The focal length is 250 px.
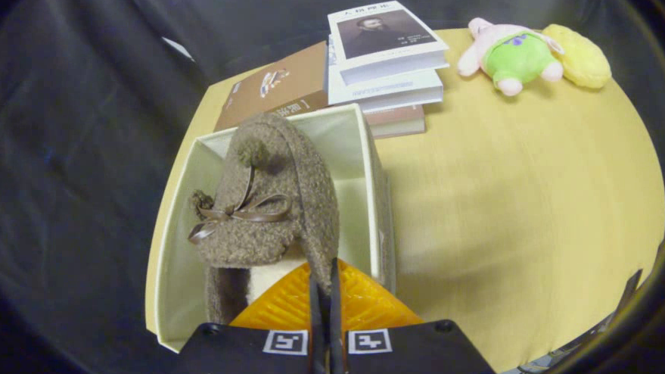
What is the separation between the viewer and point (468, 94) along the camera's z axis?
0.363 metres

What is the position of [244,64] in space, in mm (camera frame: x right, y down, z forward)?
(-329, -519, 780)

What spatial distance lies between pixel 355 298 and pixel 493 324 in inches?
10.68

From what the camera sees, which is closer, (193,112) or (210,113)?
(210,113)

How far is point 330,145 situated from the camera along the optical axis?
0.259 meters

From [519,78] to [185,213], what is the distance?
0.518m

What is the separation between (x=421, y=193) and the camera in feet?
1.091

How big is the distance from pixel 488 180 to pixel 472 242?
102mm

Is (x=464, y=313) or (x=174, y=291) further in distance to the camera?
(x=464, y=313)

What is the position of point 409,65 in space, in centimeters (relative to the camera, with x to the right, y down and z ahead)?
(11.4, -20.1, 30.9)

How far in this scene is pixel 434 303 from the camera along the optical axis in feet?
0.870

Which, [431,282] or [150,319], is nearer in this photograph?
[431,282]

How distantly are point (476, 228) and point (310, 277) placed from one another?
0.257 metres

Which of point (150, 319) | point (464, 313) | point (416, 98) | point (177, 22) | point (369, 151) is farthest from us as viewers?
point (177, 22)

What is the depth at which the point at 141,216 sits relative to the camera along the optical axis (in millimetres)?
533

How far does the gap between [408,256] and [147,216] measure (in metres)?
0.666

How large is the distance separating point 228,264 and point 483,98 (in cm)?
45.2

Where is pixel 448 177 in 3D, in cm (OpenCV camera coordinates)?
(16.5, -1.3, 32.7)

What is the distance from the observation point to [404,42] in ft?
1.013

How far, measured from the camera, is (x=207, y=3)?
19.76 inches

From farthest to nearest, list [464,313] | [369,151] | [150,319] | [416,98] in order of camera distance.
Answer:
[150,319] → [416,98] → [464,313] → [369,151]

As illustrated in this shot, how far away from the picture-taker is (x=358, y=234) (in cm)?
31.0

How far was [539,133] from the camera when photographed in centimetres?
28.9
